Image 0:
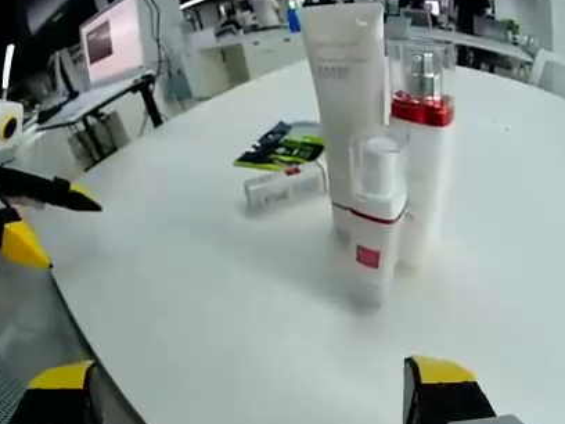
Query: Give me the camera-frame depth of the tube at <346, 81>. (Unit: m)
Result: 0.176
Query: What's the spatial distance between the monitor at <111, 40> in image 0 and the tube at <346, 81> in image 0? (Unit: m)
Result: 0.805
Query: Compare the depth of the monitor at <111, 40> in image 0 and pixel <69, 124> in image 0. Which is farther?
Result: monitor at <111, 40> in image 0
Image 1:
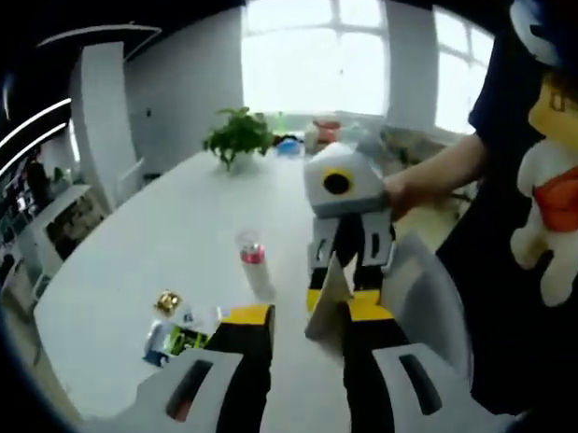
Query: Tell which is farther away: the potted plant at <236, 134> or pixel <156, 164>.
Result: pixel <156, 164>
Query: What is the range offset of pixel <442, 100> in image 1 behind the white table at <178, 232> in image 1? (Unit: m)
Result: 0.962
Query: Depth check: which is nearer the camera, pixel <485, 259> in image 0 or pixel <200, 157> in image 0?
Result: pixel <485, 259> in image 0
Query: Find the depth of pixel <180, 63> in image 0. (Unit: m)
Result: 3.444
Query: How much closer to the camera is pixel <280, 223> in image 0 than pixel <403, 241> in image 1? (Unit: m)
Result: 0.074
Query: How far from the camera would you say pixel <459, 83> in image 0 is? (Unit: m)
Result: 0.624
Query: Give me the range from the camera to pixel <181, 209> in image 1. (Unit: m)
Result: 0.748
